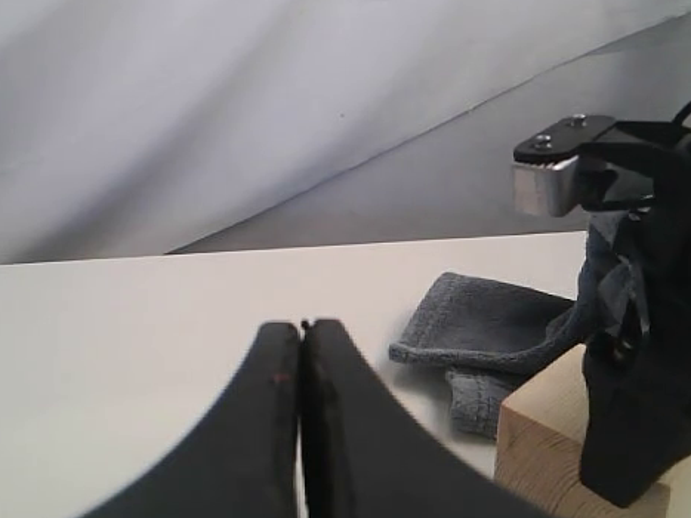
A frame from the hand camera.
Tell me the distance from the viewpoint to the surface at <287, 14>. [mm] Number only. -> 666
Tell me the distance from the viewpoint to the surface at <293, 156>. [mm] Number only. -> 744
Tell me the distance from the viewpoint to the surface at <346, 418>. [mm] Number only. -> 87
